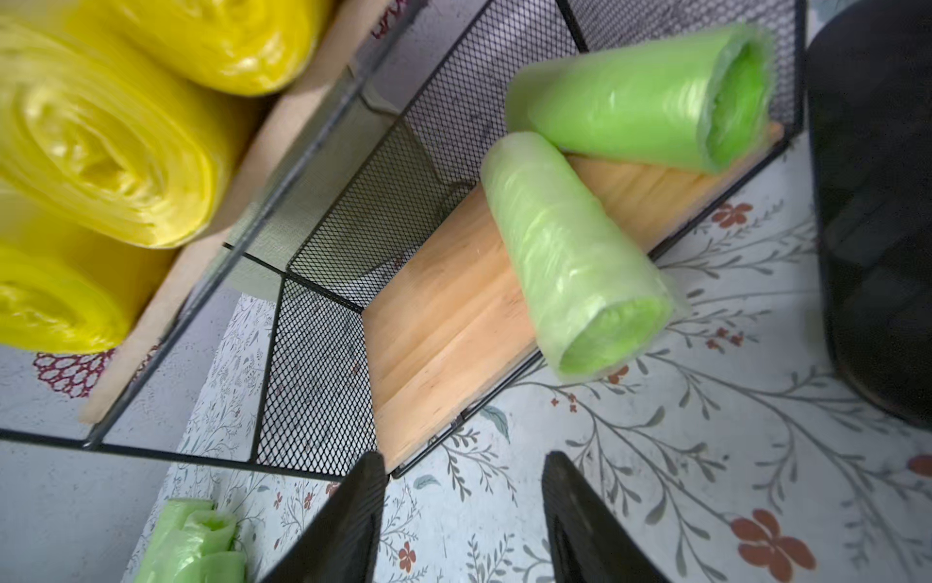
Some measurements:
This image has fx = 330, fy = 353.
Shift needed to aim at the yellow roll at (241, 45), excluding any forward motion?
5.1 centimetres left; 10.0 centimetres up
Shift needed to aim at the green roll at (668, 102), excluding any forward motion?
8.5 centimetres right; 9.1 centimetres up
Tell me whether the jaws would still fall short of the yellow roll at (241, 45) once pushed 5 centimetres along their axis.
nope
What's the approach distance from the fingertips to the green roll at (668, 102)?
9.2 centimetres
